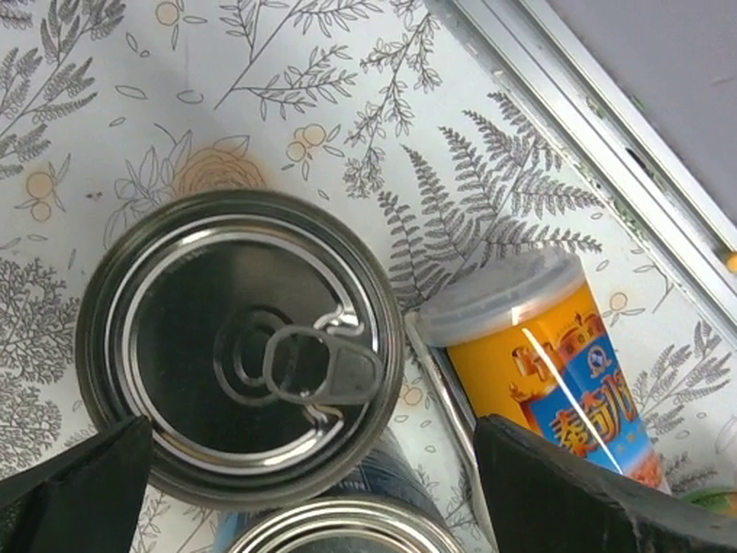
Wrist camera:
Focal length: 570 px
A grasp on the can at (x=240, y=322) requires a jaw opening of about 8.5 cm.
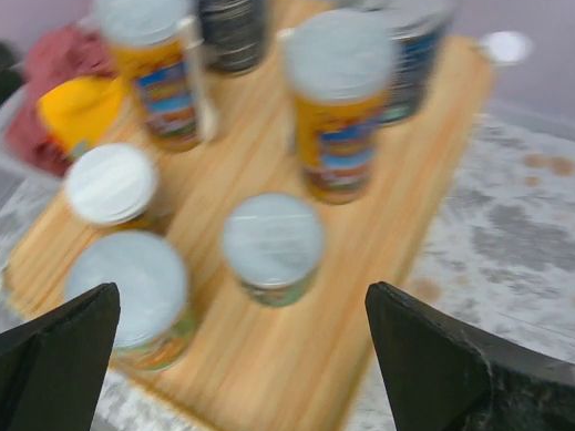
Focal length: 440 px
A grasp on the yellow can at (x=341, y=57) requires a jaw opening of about 5.5 cm.
